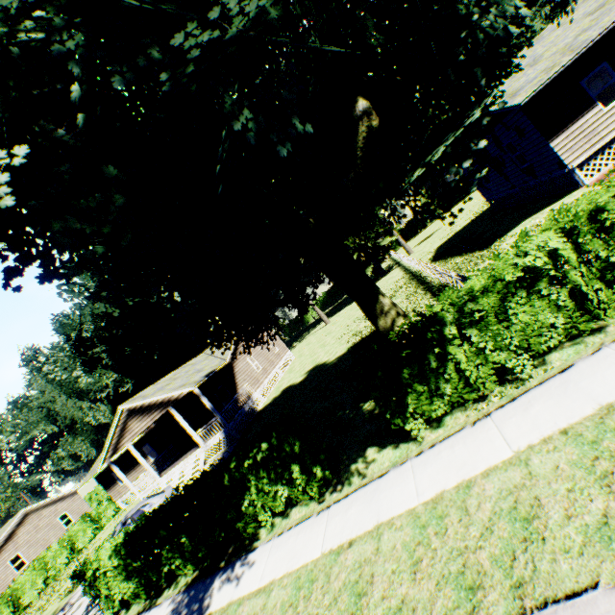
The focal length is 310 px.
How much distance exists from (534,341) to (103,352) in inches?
1941

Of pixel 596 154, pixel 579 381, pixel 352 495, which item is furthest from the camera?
pixel 596 154

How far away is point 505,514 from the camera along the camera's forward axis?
4074 mm

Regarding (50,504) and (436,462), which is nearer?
(436,462)

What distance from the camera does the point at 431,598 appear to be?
3.87 m

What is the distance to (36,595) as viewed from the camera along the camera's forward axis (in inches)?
917

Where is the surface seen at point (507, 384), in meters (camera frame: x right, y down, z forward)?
(4.05, 1.57, 6.22)

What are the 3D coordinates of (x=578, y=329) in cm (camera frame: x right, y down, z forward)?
(515, 41, 586)

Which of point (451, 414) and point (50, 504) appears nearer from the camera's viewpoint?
point (451, 414)

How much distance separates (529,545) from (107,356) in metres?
47.0

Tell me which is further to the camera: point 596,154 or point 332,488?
point 596,154

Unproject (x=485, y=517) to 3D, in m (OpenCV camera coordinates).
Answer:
(2.45, 2.89, 4.23)

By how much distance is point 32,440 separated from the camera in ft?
239

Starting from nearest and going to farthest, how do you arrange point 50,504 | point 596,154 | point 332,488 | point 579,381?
point 579,381, point 332,488, point 596,154, point 50,504

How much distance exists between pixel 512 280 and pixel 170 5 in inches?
249

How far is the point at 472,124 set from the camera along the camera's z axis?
7.60m

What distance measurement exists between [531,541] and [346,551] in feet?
10.3

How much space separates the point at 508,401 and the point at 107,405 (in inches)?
2011

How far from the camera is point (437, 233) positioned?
3619 centimetres

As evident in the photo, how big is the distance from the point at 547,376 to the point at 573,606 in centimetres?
359

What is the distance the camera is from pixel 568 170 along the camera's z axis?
43.5 feet

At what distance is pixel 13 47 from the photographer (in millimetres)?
3438

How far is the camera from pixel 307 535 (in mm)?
6637
